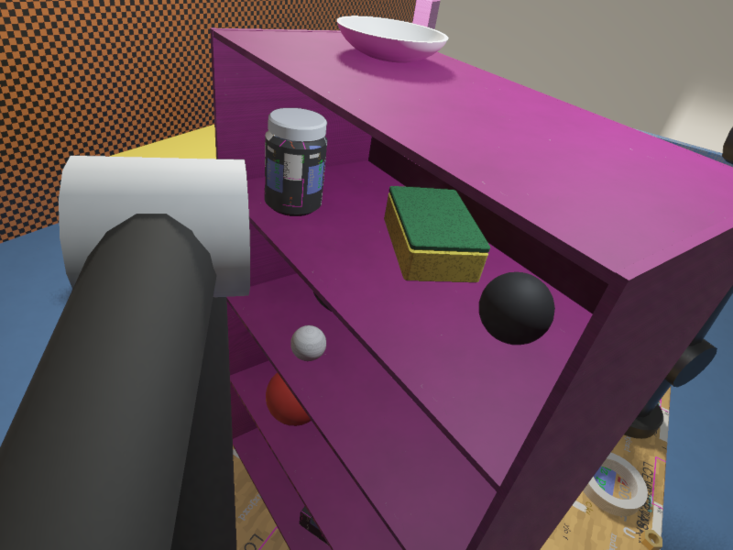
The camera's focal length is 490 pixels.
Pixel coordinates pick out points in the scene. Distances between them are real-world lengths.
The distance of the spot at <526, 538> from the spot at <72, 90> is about 2563mm.
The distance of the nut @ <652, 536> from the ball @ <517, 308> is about 669mm.
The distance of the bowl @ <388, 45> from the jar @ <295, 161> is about 132mm.
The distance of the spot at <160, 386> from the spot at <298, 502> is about 590mm.
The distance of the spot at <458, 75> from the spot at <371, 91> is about 119mm.
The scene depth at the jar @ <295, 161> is 460mm.
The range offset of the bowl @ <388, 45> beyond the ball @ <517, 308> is 57mm.
